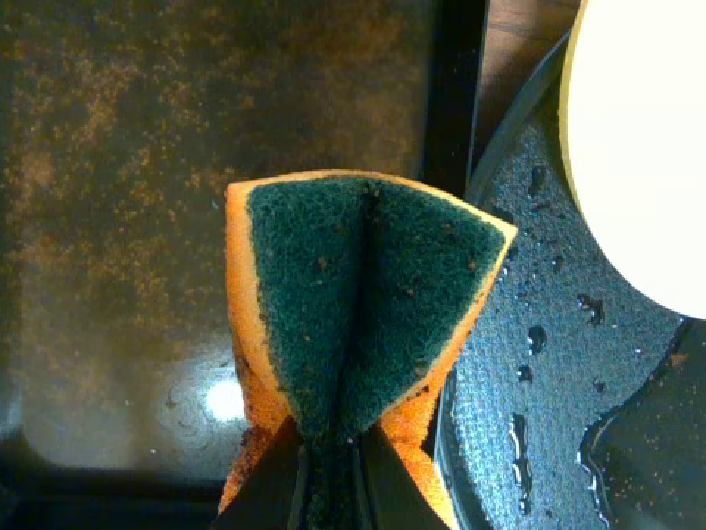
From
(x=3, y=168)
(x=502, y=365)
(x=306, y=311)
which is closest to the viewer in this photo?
(x=306, y=311)

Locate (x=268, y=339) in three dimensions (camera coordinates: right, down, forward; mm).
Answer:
(-15, 13, 82)

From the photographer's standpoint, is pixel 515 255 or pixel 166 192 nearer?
pixel 166 192

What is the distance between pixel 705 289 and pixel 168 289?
0.738ft

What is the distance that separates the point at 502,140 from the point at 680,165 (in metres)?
0.073

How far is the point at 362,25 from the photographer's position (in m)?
0.185

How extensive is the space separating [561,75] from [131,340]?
0.658ft

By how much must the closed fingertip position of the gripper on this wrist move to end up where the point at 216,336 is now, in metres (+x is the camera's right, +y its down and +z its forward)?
(-0.051, -0.004, 0.100)

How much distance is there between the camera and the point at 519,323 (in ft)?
0.690

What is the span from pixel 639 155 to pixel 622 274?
4.7 centimetres

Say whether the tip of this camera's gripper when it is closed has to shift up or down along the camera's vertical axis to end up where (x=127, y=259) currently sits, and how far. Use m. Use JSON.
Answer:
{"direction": "up", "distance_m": 0.036}

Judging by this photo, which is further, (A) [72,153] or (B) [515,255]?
(B) [515,255]

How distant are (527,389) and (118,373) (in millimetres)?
176

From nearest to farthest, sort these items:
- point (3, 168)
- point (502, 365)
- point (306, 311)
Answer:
point (306, 311), point (3, 168), point (502, 365)

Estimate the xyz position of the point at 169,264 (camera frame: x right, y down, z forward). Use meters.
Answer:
(-0.074, 0.000, 0.189)

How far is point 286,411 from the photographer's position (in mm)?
82

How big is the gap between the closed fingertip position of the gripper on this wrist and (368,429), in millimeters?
17

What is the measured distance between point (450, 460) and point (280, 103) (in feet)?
0.542

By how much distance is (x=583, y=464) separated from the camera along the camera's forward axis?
0.224 m

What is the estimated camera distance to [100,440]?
0.640 feet

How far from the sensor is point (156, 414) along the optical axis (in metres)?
0.197

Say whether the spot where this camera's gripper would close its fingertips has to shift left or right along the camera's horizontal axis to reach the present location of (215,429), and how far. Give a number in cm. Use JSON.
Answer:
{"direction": "left", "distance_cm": 5.3}

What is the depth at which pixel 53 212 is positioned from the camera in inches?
7.12

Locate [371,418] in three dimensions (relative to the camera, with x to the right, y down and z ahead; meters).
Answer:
(0.003, 0.026, 0.081)

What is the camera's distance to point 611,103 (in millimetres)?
182

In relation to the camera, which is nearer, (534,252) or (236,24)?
(236,24)

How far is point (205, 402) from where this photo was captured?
7.81 inches
